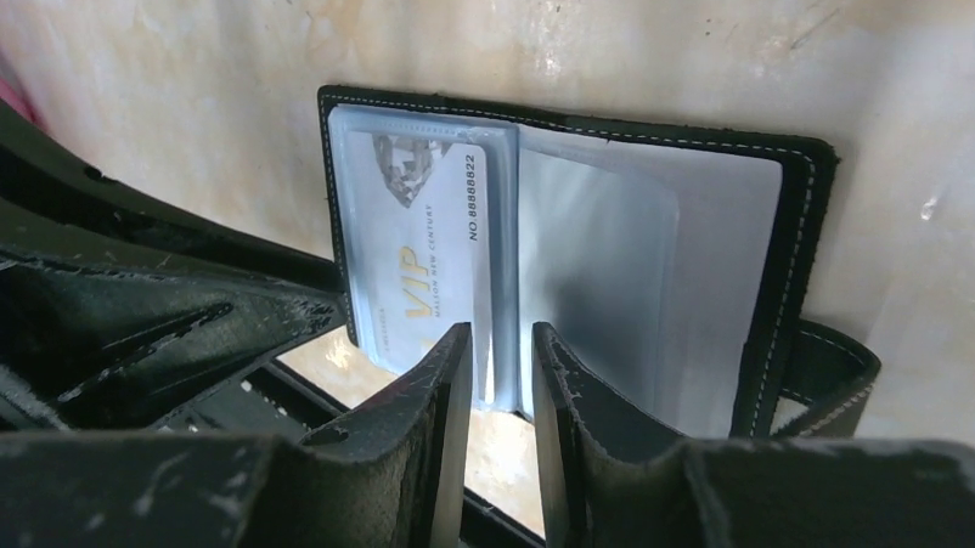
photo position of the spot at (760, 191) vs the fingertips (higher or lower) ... higher
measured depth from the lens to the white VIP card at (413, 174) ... 6.3 inches
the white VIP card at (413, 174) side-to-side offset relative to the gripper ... left: 1.1 inches
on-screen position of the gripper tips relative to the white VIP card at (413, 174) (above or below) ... below
